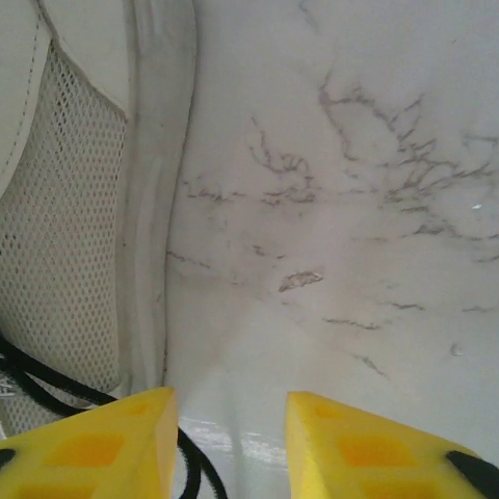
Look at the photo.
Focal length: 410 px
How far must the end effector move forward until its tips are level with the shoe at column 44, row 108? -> 3.7 cm
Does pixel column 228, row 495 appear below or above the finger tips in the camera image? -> below
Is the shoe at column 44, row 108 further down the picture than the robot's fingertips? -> no
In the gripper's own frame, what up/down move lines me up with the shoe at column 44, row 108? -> 6.2 cm up
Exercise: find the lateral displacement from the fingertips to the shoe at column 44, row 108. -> 4.7 cm to the left
